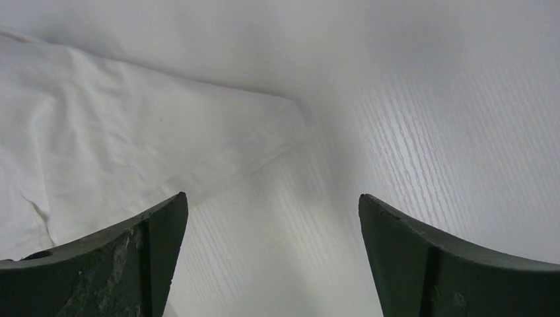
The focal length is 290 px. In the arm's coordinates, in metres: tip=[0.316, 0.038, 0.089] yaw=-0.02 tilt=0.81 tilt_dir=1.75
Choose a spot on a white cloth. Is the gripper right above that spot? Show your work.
White cloth: pixel (123, 135)
Where the gripper would land: (293, 180)
Gap right in the image ≈ -0.143 m
Gap up in the image ≈ 0.034 m
Image right, in the arm's axes = (cos(yaw), sin(yaw)) = (cos(-0.02), sin(-0.02)) = (1.000, -0.020)
Image up, in the arm's axes = (-sin(yaw), cos(yaw)) = (0.020, 1.000)
Move = gap right × image right + gap up × image up = -0.143 × (1.000, -0.020) + 0.034 × (0.020, 1.000) = (-0.142, 0.037) m
Goal = tip + move = (0.316, 0.038) + (-0.142, 0.037) = (0.174, 0.075) m
Length of the move = √((-0.142)² + 0.037²) = 0.147 m
Lined up (within 0.02 m)? 0.147 ≥ 0.02, so no
